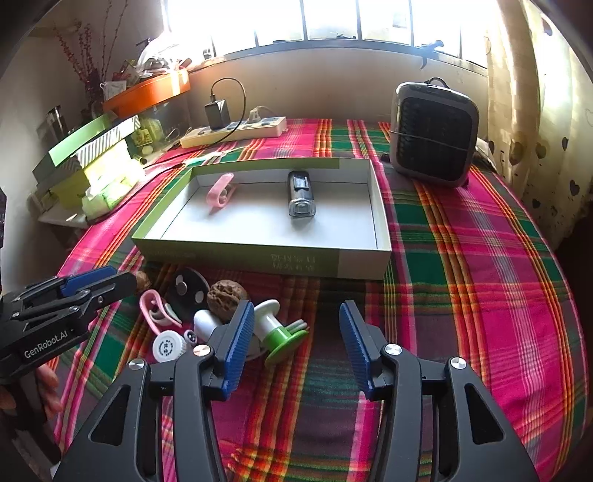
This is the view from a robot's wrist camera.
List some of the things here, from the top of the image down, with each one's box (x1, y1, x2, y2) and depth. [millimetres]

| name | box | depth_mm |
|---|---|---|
| orange plastic basin | [103, 69, 190, 119] | 390 |
| black power adapter | [205, 95, 231, 131] | 425 |
| white power strip | [180, 117, 287, 148] | 409 |
| green and white box | [132, 158, 391, 280] | 210 |
| pink clip | [206, 173, 236, 208] | 251 |
| brown walnut | [207, 280, 249, 322] | 147 |
| pink clip | [139, 290, 183, 335] | 166 |
| white bottle cap | [153, 330, 188, 363] | 132 |

